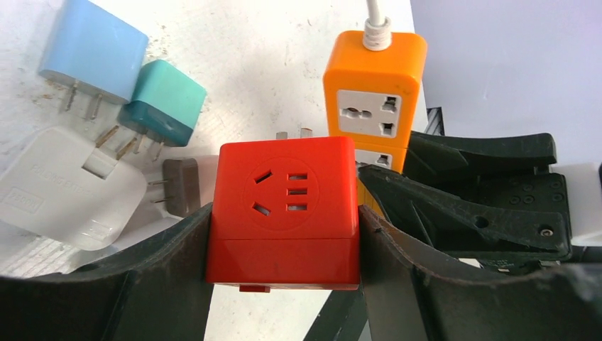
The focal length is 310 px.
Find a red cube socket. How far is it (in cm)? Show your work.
Pixel: (285, 231)
Edges: (279, 140), (283, 287)
Size in pixels = sqrt((283 - 279)^2 + (287 - 140)^2) = 147 px
Actual size ≈ 5.8 cm
Depth = focal length * actual size / size in pixels = 310 * 5.8 / 147 = 12.2 cm
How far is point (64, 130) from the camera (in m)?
0.164
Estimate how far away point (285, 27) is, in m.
0.312
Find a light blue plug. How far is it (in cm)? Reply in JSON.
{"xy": [94, 52], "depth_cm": 16.2}
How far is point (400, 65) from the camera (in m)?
0.144
